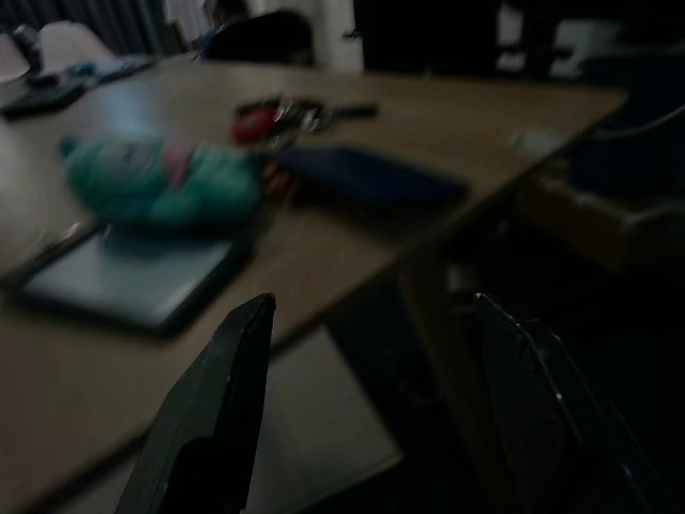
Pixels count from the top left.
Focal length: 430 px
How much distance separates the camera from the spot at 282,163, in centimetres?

24.9 centimetres

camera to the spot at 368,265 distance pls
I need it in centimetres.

19.5 centimetres

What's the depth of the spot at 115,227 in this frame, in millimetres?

218 millimetres

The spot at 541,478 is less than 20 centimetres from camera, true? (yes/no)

yes

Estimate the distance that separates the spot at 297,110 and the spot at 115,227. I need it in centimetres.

23.1 centimetres

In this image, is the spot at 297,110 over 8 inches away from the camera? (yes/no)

yes

